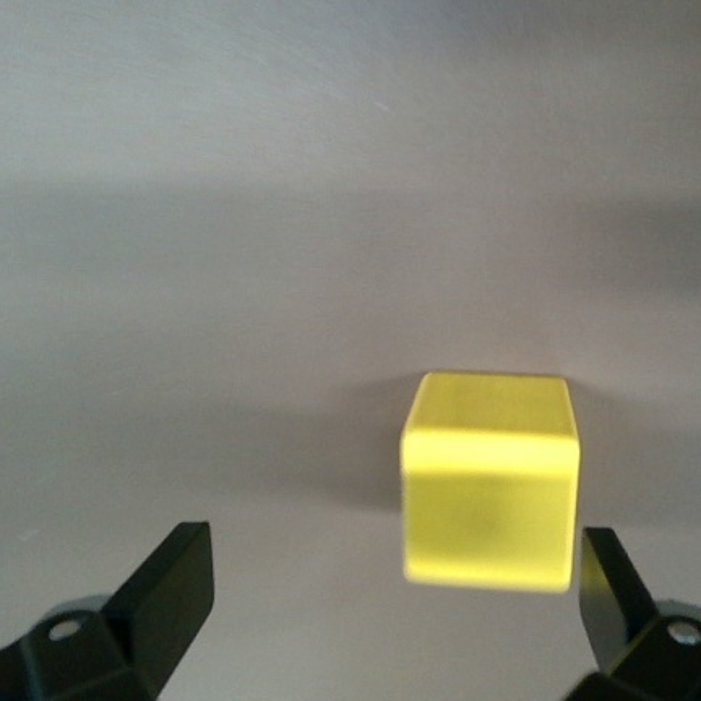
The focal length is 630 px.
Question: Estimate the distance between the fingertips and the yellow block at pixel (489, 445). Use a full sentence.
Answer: The yellow block at pixel (489, 445) sits 3.6 cm from the gripper's fingertips.

